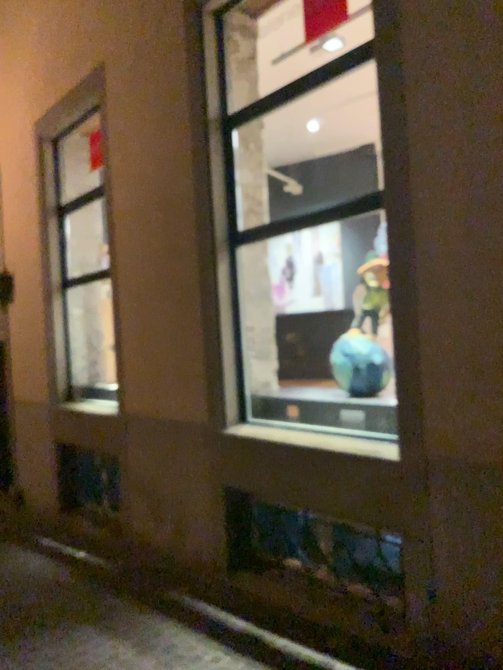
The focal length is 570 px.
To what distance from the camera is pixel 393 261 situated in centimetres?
288

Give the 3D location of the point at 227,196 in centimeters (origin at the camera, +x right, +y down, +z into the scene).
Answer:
(-16, -96, 414)

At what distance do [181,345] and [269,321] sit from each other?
79 cm

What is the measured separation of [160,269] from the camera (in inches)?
181

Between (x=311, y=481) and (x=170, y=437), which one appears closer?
(x=311, y=481)

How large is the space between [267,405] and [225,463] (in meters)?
0.52

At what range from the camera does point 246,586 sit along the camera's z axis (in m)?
3.86

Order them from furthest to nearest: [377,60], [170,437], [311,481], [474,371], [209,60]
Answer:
[170,437] > [209,60] > [311,481] > [377,60] > [474,371]

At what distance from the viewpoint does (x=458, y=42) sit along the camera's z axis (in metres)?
2.61

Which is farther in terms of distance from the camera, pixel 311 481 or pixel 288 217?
pixel 288 217

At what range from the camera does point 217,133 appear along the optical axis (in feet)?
13.5

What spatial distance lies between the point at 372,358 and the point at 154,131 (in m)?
2.57

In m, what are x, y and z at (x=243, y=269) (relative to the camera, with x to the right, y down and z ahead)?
(-0.05, -0.45, 4.38)

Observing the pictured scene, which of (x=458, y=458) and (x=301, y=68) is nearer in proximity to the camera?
(x=458, y=458)

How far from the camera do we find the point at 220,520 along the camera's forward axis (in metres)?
4.09

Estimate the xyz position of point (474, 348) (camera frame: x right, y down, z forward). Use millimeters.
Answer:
(1023, 93, 2596)

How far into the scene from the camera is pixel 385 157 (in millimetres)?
2879

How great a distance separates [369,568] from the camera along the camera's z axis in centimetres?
326

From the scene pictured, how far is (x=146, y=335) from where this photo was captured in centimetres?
481

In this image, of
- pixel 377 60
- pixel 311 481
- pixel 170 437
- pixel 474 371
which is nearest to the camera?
pixel 474 371

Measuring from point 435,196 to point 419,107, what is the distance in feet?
1.45

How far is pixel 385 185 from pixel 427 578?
77.7 inches

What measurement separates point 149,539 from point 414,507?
2.78 meters
